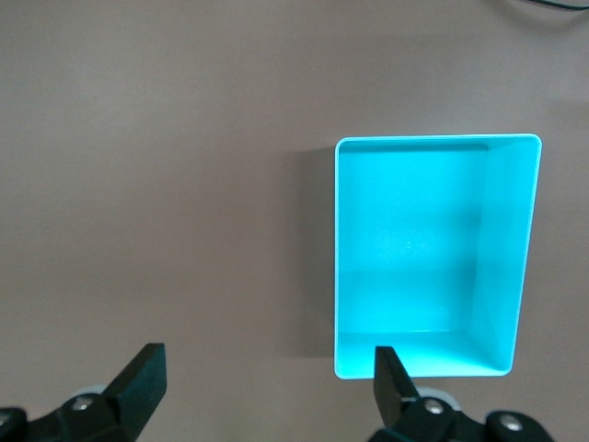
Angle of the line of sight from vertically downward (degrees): 13
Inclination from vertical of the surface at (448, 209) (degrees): 90
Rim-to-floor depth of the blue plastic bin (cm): 9.4
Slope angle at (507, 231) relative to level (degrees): 85
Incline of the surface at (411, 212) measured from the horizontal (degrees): 0
